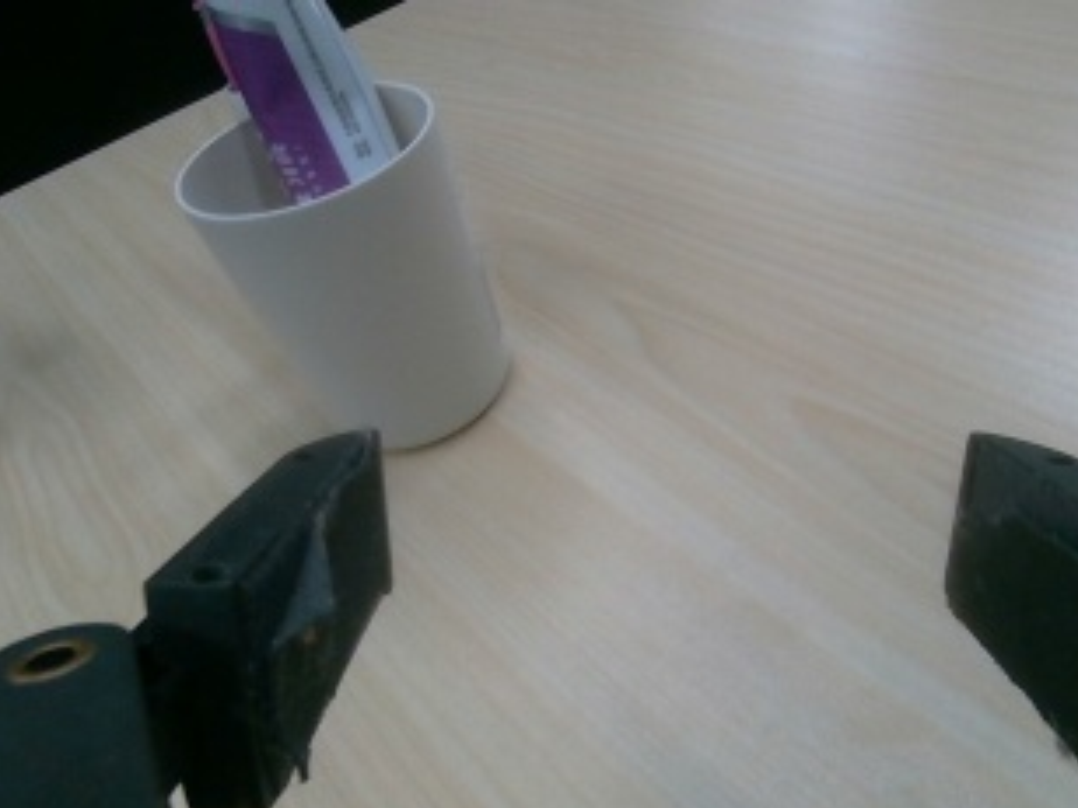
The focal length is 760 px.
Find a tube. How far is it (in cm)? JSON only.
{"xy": [292, 89], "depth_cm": 21.8}
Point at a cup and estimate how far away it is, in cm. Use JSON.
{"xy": [355, 299], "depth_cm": 21.0}
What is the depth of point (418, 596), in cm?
21.9
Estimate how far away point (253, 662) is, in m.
0.066
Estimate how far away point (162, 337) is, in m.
0.339
